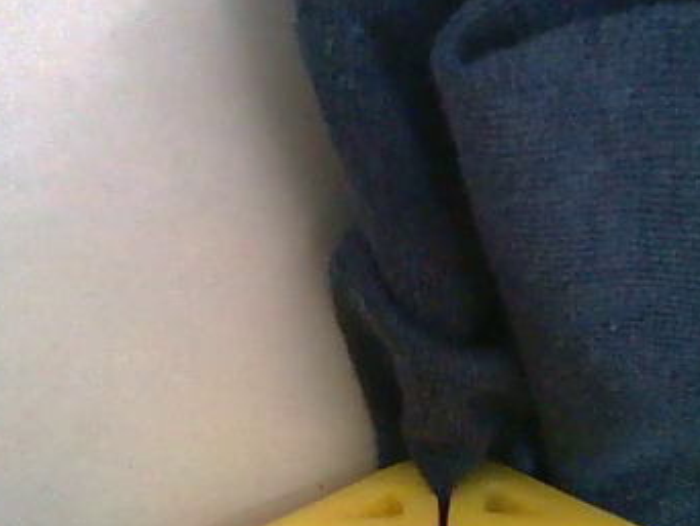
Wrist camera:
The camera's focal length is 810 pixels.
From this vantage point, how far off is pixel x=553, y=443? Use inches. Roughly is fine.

around 3 inches

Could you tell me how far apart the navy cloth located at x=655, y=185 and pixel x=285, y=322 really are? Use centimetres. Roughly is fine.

around 4 centimetres

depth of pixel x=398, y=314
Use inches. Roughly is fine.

around 3 inches

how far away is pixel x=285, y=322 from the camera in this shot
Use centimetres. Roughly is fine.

around 8 centimetres

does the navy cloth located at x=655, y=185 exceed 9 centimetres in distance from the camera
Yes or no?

no

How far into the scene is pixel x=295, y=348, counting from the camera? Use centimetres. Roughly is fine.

around 8 centimetres

